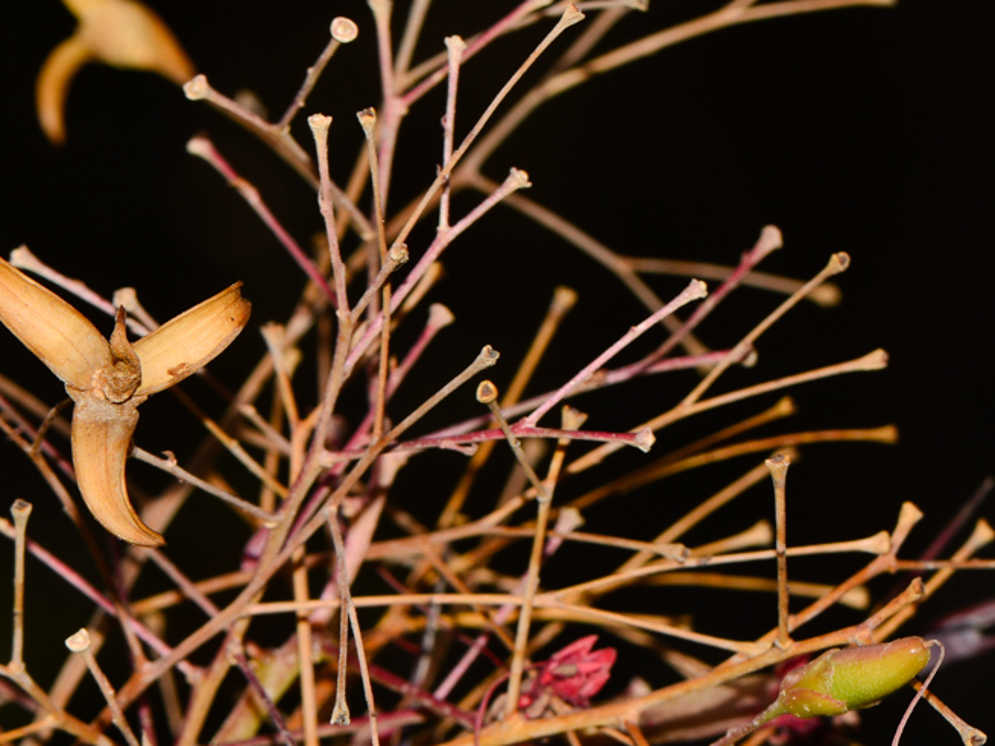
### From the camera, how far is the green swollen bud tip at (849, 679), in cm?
11.6 centimeters

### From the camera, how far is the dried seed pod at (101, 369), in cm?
11.2 centimeters

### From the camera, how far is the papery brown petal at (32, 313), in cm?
11.0 centimeters

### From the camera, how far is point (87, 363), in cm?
11.2 centimeters

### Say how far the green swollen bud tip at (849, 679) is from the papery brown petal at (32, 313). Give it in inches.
2.4 inches

